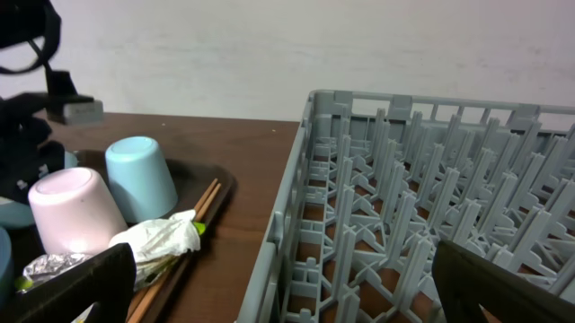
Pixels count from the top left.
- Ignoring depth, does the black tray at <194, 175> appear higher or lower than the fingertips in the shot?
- The black tray at <194, 175> is higher in the shot.
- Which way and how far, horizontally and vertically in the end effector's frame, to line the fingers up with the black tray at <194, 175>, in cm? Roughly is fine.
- Move the gripper 14 cm to the left and 13 cm down.
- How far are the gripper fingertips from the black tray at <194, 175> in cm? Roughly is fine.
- My estimate: 36 cm.
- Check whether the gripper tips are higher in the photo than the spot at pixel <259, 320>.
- Yes.
